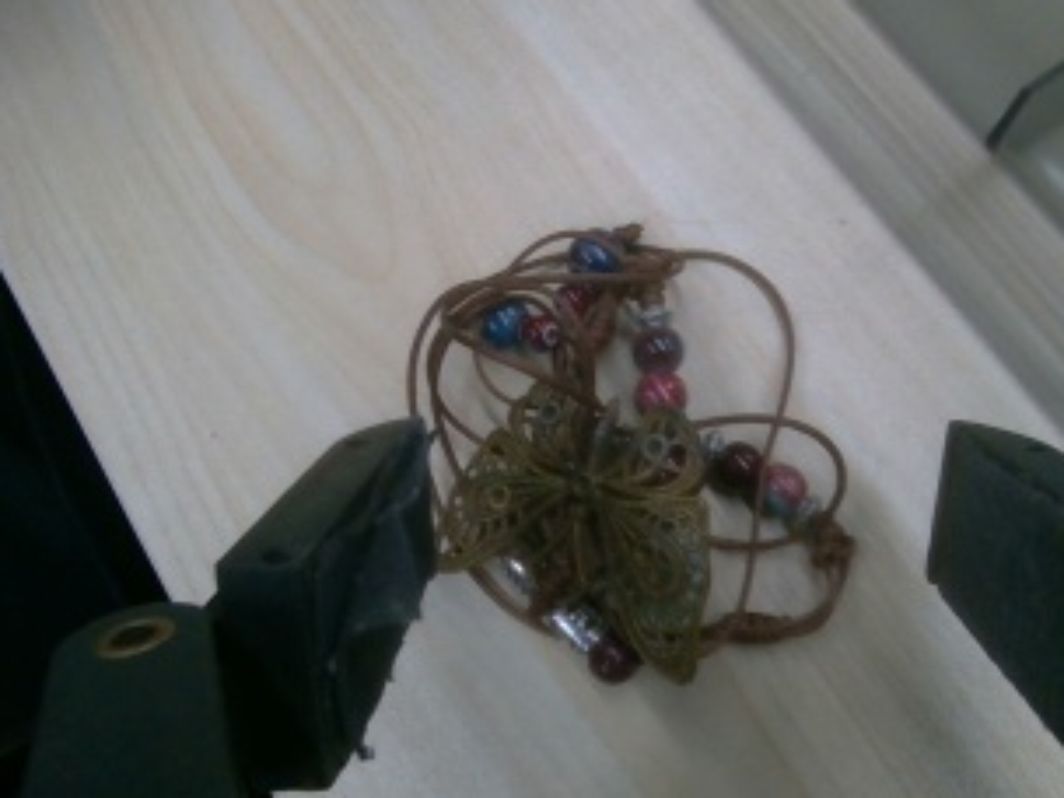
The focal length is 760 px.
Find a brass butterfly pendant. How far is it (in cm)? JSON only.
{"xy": [572, 502], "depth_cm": 11.3}
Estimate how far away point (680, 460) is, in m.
0.109
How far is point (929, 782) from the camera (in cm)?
11.5
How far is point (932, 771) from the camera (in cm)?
11.5
